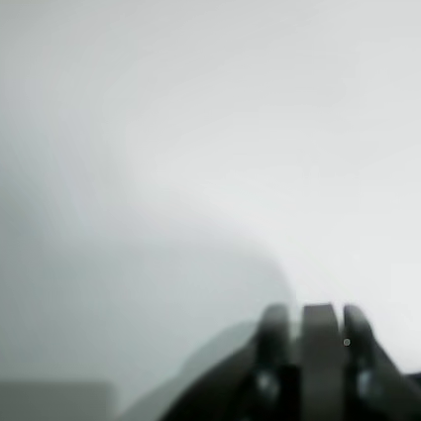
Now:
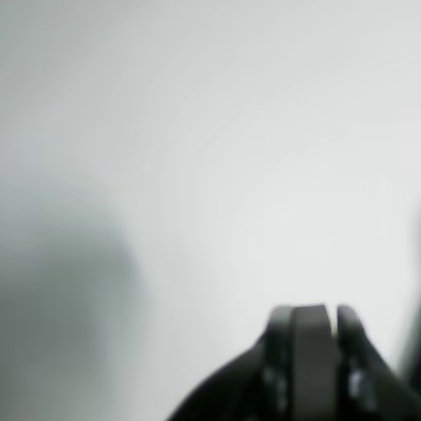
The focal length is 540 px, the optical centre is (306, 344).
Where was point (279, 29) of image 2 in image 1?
[175, 199]
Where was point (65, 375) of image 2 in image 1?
out of view
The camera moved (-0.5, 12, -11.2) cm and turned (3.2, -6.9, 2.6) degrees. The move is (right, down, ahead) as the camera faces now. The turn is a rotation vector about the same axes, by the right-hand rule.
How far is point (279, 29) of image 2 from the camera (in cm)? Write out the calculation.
Match in image 1: (175, 199)
Lens distortion: small
With the camera's turn undone = (175, 199) rotated by (-3.2, 6.9, -2.6) degrees = (238, 238)
Disparity in y = 238 − 29 = 209 px
Pixels from centre = 238 − 344 = -106 px
Depth = (focal length × move down − pixels from centre × move ahead) ÷ disparity = (540 × 12 − (-106) × (-11.2)) ÷ 209 = (6480 − 1187.2) ÷ 209 = 5292.8 ÷ 209 = 25.3 cm
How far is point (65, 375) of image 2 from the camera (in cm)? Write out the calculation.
Match in image 1: out of view, so can't triangulate
Estimated depth ≈ 23.6 cm
